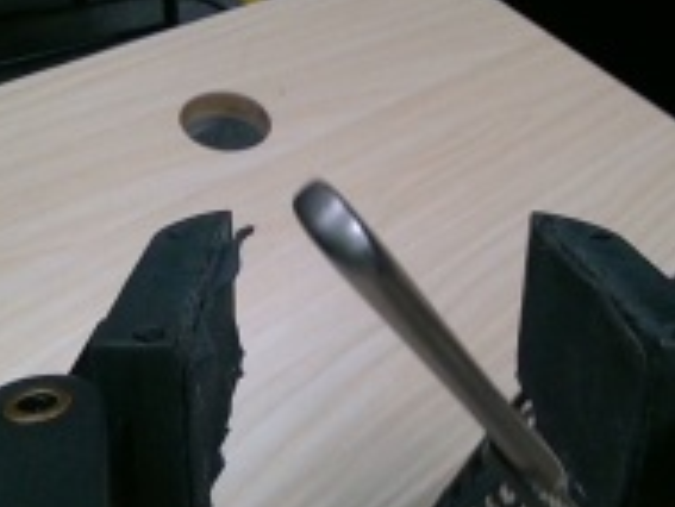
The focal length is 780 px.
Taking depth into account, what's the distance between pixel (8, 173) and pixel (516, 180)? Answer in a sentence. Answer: The segment joining pixel (8, 173) and pixel (516, 180) has a length of 26.4 cm.
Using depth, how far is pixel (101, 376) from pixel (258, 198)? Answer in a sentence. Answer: The vector from pixel (101, 376) to pixel (258, 198) has a length of 31.7 cm.
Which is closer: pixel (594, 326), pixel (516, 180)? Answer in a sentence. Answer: Checking pixel (594, 326) against pixel (516, 180), the one with less depth is pixel (594, 326).
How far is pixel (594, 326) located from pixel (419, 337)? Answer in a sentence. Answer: Taking depth into account, pixel (594, 326) and pixel (419, 337) are 4.1 cm apart.
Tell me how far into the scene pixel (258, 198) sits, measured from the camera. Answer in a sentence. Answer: From the viewpoint of this photo, pixel (258, 198) is 38.9 cm away.
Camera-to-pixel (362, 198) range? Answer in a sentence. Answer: The photo places pixel (362, 198) at a depth of 40.1 cm.
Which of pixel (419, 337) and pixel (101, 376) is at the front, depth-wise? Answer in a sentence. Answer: When pixel (419, 337) and pixel (101, 376) are compared by distance to the camera, the closer is pixel (101, 376).
